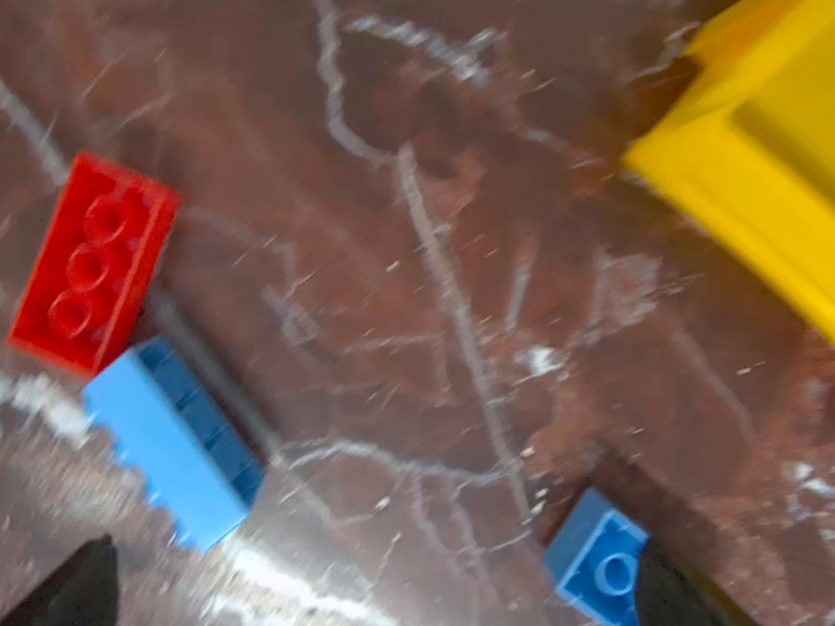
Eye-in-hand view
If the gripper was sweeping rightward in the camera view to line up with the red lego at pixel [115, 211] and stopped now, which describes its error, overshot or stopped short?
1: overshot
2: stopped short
1

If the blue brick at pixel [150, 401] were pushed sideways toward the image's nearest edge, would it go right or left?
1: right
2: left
2

